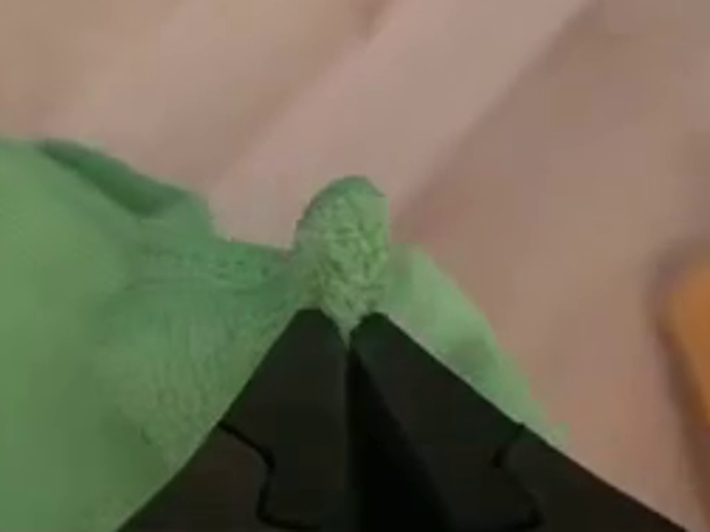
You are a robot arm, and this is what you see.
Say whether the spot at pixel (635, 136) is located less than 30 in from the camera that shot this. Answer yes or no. yes
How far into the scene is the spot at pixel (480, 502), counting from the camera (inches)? approx. 2.6 in
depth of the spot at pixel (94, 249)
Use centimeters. approx. 25.0 cm
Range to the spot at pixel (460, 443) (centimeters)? approx. 7.5 cm
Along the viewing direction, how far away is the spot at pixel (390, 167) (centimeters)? approx. 28.7 cm
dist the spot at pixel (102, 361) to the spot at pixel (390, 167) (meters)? approx. 0.106 m
